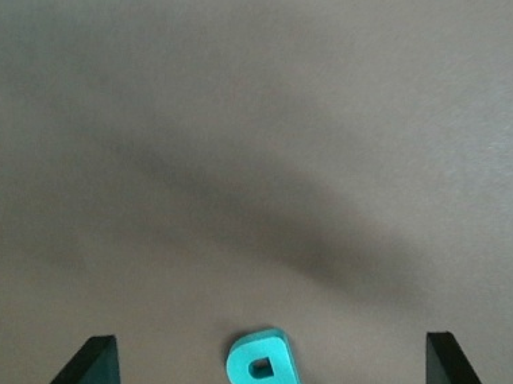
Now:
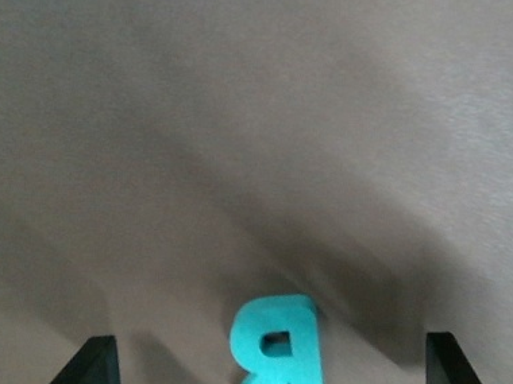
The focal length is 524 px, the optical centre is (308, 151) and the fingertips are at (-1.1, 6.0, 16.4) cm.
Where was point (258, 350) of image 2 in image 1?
[248, 375]
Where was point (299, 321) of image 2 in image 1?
[276, 348]
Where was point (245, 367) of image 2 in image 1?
out of view
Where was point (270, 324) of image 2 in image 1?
[256, 353]
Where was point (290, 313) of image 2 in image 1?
[270, 343]
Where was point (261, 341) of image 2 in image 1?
[250, 367]
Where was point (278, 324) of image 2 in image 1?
[262, 352]
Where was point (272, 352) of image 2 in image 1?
[259, 375]
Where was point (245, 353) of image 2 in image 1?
[239, 378]
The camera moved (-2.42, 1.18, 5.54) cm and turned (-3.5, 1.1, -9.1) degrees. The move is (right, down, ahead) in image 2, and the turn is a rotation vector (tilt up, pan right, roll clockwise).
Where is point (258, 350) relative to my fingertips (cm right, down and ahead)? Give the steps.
In image 1: (248, 375)
Lens distortion: small
Without the rotation = (248, 375) rotated by (3.5, -1.1, 9.1) degrees = (208, 326)
Parallax in x = 208 - 258 = -50 px
Pixels from centre = 208 - 308 = -100 px
Depth = (focal length * move right - pixels from centre * move ahead) / parallax = (524 * (-2.42) - (-100) * 5.54) / (-50) = (-1268.08 - (-554)) / (-50) = -714.08 / (-50) = 14.3 cm
Right of the camera = (x - centre x) * depth / focal length = (258 - 308) * 14.3 / 524 = -1.4 cm
Down from the camera = (y - centre y) * depth / focal length = (350 - 151) * 14.3 / 524 = 5.4 cm
Offset = (right, down, depth) - fingertips = (-1.4, 5.4, 14.3) - (-1.1, 6.0, 16.4) = (-0.3, -0.6, -2.1) cm
Would closing now pinch that exact spot? yes
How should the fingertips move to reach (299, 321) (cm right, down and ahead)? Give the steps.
In image 1: (276, 348)
Lens distortion: small
Without the rotation = (276, 348) rotated by (3.5, -1.1, 9.1) degrees = (239, 305)
Parallax in x = 239 - 299 = -60 px
Pixels from centre = 239 - 308 = -69 px
Depth = (focal length * move right - pixels from centre * move ahead) / parallax = (524 * (-2.42) - (-69) * 5.54) / (-60) = (-1268.08 - (-382.26)) / (-60) = -885.82 / (-60) = 14.8 cm
Right of the camera = (x - centre x) * depth / focal length = (299 - 308) * 14.8 / 524 = -0.3 cm
Down from the camera = (y - centre y) * depth / focal length = (321 - 151) * 14.8 / 524 = 4.8 cm
Offset = (right, down, depth) - fingertips = (-0.3, 4.8, 14.8) - (-1.1, 6.0, 16.4) = (0.8, -1.2, -1.6) cm
Would closing now pinch that exact spot? maybe
